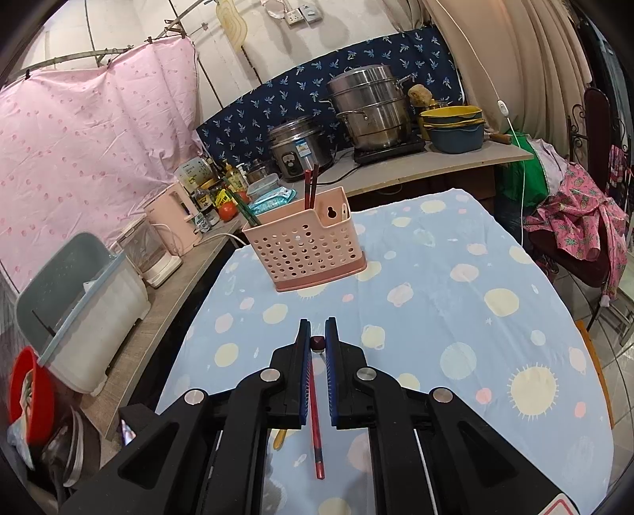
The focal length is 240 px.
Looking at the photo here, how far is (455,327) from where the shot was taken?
0.280 m

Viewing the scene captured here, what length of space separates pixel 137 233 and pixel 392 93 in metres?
1.043

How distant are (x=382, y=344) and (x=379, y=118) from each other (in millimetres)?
784

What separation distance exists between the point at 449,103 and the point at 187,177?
1358 millimetres

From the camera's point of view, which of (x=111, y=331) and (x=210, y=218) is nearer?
(x=111, y=331)

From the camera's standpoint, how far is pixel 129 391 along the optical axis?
1.130 ft

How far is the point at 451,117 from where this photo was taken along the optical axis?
58.1cm

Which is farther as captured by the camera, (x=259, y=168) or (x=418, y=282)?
(x=259, y=168)

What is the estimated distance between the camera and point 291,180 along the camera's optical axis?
1.058m

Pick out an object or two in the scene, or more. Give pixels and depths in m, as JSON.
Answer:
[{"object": "pink perforated utensil holder", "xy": [305, 245], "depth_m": 0.422}]

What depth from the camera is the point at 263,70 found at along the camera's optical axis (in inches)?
40.32

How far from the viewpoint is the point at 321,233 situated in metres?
0.408

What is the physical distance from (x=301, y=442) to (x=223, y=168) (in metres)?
1.462

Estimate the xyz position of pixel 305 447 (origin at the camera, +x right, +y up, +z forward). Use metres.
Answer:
(-0.015, -0.213, 0.232)

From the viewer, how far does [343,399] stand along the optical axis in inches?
2.65

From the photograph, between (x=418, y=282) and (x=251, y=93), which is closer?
(x=418, y=282)

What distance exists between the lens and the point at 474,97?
2.477ft

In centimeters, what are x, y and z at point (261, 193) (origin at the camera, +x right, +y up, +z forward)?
(-23.2, 29.5, 95.5)
